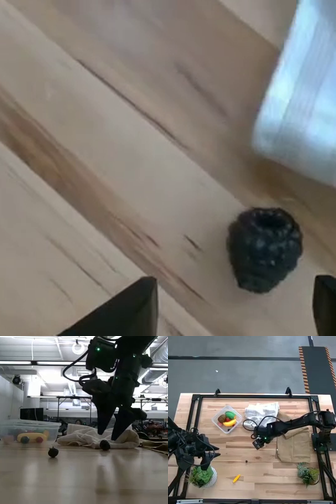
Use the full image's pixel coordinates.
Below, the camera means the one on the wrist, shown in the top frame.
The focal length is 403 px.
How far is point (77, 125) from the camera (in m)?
0.144
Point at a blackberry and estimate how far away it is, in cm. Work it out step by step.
Location: (265, 248)
Opposite edges: (264, 208), (264, 293)
Apparent size = 293 − 208 = 85 px
Actual size ≈ 2.6 cm
Depth = focal length × actual size / apparent size = 403 × 2.6 / 85 = 12.3 cm
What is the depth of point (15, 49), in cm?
14.6
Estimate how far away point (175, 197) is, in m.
0.138
